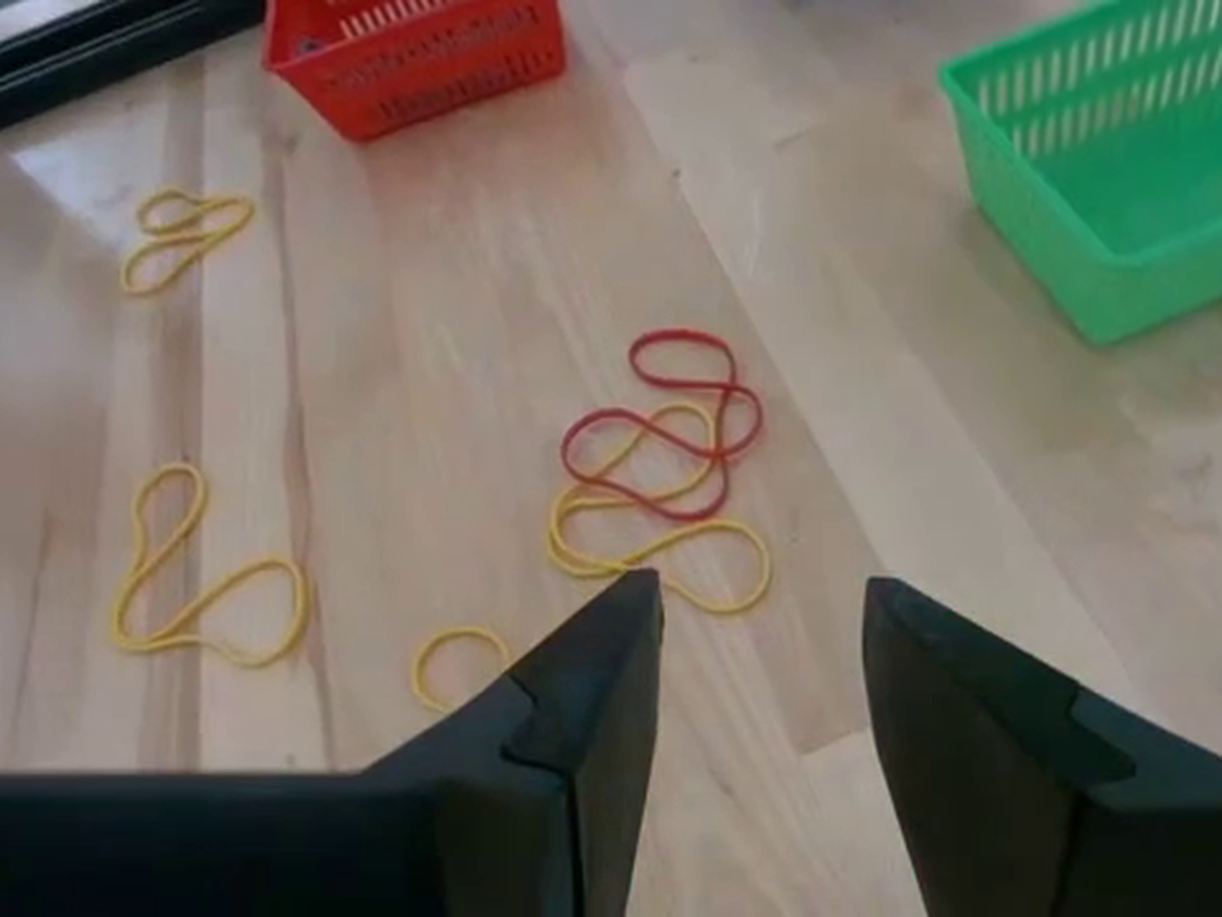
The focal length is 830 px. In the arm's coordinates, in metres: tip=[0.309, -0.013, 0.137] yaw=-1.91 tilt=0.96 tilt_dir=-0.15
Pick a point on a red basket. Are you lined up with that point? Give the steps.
Red basket: at (390, 62)
Where the gripper would land if lowered vertically: (866, 805)
Offset right in the picture ≈ -0.187 m
Offset up in the picture ≈ 0.338 m
Picture right, in the arm's axes = (cos(yaw), sin(yaw)) = (cos(-1.91), sin(-1.91)) = (-0.333, -0.943)
Picture up, in the arm's axes = (-sin(yaw), cos(yaw)) = (0.943, -0.333)
Move = offset right × picture right + offset up × picture up = -0.187 × (-0.333, -0.943) + 0.338 × (0.943, -0.333) = (0.381, 0.064) m
Target = tip + move = (0.309, -0.013) + (0.381, 0.064) = (0.690, 0.051) m
Distance to move = √(0.381² + 0.064²) = 0.386 m
Lined up (within 0.02 m)? 0.386 ≥ 0.02, so no
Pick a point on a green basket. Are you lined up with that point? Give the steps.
Green basket: at (1210, 138)
Where the gripper would land if lowered vertically: (866, 805)
Offset right in the picture ≈ 0.159 m
Offset up in the picture ≈ 0.237 m
Picture right, in the arm's axes = (cos(yaw), sin(yaw)) = (cos(-1.91), sin(-1.91)) = (-0.333, -0.943)
Picture up, in the arm's axes = (-sin(yaw), cos(yaw)) = (0.943, -0.333)
Move = offset right × picture right + offset up × picture up = 0.159 × (-0.333, -0.943) + 0.237 × (0.943, -0.333) = (0.171, -0.229) m
Target = tip + move = (0.309, -0.013) + (0.171, -0.229) = (0.480, -0.242) m
Distance to move = √(0.171² + (-0.229)²) = 0.286 m
Lined up (within 0.02 m)? 0.286 ≥ 0.02, so no
